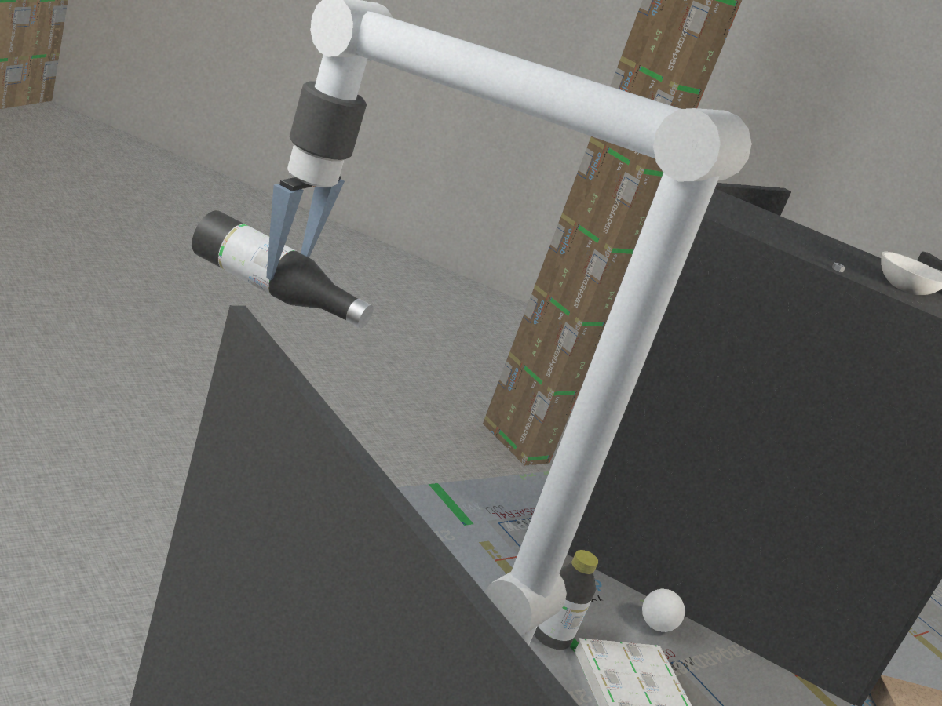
Seen from the camera, the bowl at (907, 278) lies at a depth of 1.29 metres.
Measured point to point, the ball at (663, 610) and pixel (859, 292) are 0.48 metres apart.
By my estimate, pixel (633, 255) is 0.96 metres from the camera.
In camera coordinates, the bottle at (575, 602) has a depth of 1.31 metres.
Out of pixel (693, 605) and pixel (192, 260), the one further from the camera is pixel (192, 260).
The picture puts pixel (206, 593) at a depth of 1.29 metres.
